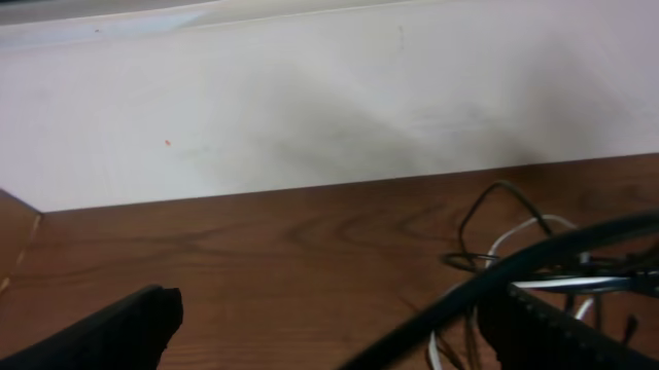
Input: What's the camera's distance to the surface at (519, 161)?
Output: 25.1 inches
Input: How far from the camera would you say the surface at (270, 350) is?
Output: 20.1 inches
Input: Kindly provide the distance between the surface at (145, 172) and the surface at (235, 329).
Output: 12.5 inches
